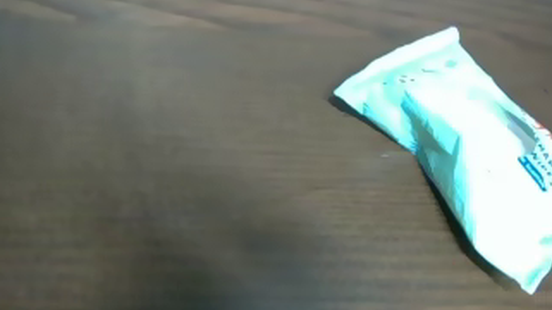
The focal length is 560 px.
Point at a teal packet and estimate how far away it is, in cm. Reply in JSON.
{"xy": [518, 186], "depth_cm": 22.9}
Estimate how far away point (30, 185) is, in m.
0.220
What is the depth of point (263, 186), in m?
0.242
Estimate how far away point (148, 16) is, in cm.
28.7
